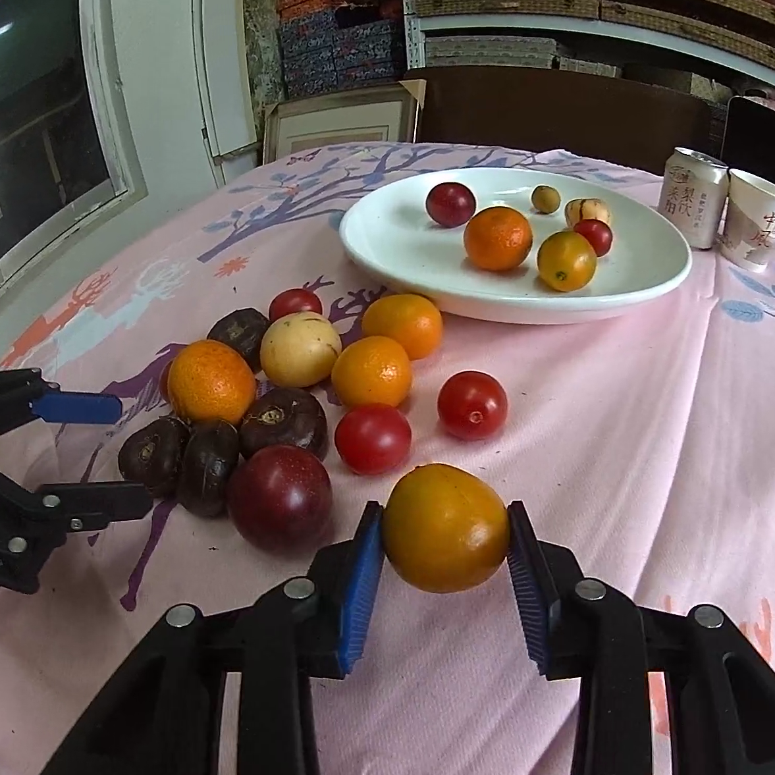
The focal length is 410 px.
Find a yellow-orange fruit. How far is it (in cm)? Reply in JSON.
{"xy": [444, 529], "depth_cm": 9.9}
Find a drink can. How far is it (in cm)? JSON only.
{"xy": [698, 205], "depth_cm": 27.5}
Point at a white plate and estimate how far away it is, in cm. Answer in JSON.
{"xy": [509, 305], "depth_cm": 18.6}
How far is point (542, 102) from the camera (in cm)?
84.6
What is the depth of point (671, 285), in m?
0.196
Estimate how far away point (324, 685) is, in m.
0.108
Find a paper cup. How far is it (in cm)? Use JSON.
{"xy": [760, 229], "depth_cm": 24.9}
